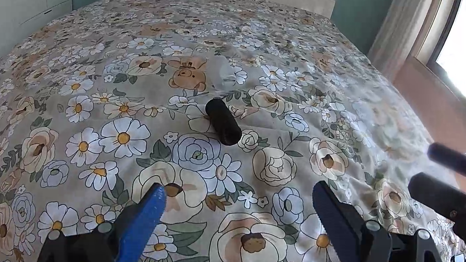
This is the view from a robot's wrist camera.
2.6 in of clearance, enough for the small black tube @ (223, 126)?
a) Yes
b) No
a
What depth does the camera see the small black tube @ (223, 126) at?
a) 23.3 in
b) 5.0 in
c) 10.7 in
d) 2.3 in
c
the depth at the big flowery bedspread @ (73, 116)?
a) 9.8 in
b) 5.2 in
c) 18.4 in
a
